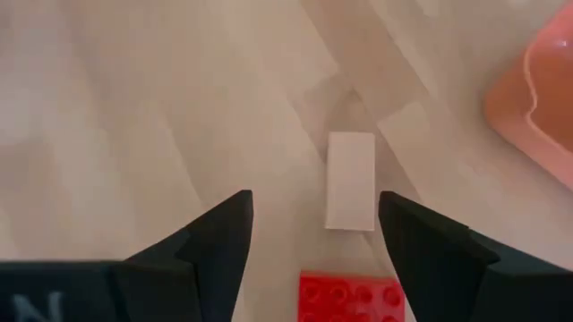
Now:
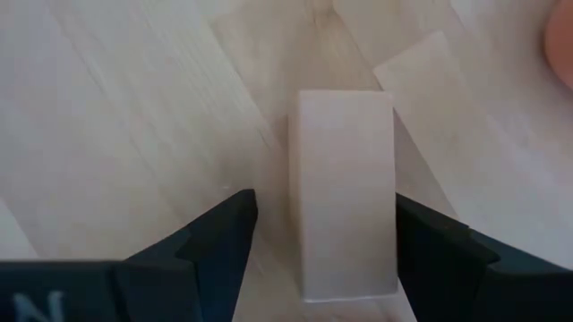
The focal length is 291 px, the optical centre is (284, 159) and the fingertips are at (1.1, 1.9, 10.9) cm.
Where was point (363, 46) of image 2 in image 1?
[371, 110]
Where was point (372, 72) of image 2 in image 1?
[376, 125]
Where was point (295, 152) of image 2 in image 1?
[328, 164]
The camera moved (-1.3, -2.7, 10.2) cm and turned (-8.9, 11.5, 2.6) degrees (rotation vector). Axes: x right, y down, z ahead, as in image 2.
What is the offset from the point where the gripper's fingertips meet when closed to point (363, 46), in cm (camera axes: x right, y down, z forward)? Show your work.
In image 1: (371, 110)
Lens distortion: small
With the camera's turn undone = (371, 110) rotated by (8.9, -11.5, -2.6) degrees = (309, 62)
Shift in x = 309 - 363 = -54 px
Pixels from centre = 309 - 284 = 25 px
Depth = (focal length * move right - pixels from centre * move ahead) / shift = (291 * (-1.3) - 25 * 10.2) / (-54) = (-378.3 - 255) / (-54) = -633.3 / (-54) = 11.7 cm
Right of the camera = (x - centre x) * depth / focal length = (363 - 284) * 11.7 / 291 = 3.2 cm
Down from the camera = (y - centre y) * depth / focal length = (46 - 159) * 11.7 / 291 = -4.5 cm
Offset = (right, down, depth) - fingertips = (3.2, -4.5, 11.7) - (1.1, 1.9, 10.9) = (2.1, -6.4, 0.8) cm
Is that point where the fingertips would close? no
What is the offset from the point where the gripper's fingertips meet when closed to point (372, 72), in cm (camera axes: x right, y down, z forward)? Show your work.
In image 1: (376, 125)
Lens distortion: small
With the camera's turn undone = (376, 125) rotated by (8.9, -11.5, -2.6) degrees = (314, 77)
Shift in x = 314 - 372 = -58 px
Pixels from centre = 314 - 284 = 30 px
Depth = (focal length * move right - pixels from centre * move ahead) / shift = (291 * (-1.3) - 30 * 10.2) / (-58) = (-378.3 - 306) / (-58) = -684.3 / (-58) = 11.8 cm
Right of the camera = (x - centre x) * depth / focal length = (372 - 284) * 11.8 / 291 = 3.6 cm
Down from the camera = (y - centre y) * depth / focal length = (72 - 159) * 11.8 / 291 = -3.5 cm
Offset = (right, down, depth) - fingertips = (3.6, -3.5, 11.8) - (1.1, 1.9, 10.9) = (2.5, -5.4, 0.9) cm
Is that point where the fingertips would close? no
